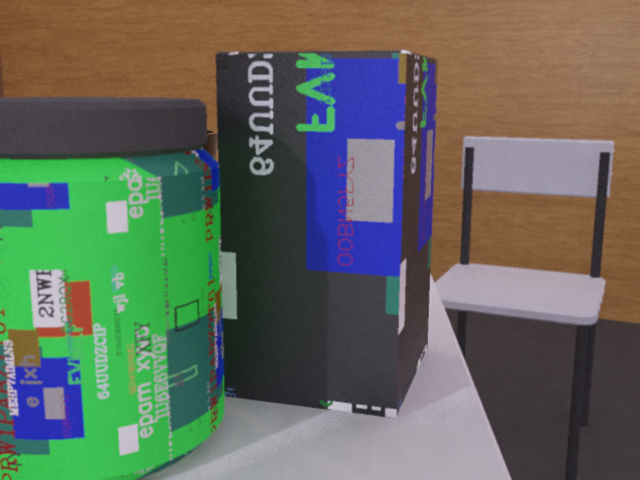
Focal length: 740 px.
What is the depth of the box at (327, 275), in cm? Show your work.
Real span ≈ 12.4 cm
Edge pixels: (327, 51), (327, 409)
Span in the image = 409 - 51 = 358 px
Distance from the camera = focal length × real span / span in the image = 740 × 12.4 / 358 = 25.6 cm
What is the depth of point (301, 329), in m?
0.26
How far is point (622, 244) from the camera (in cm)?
317.1
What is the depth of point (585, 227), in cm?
322.0
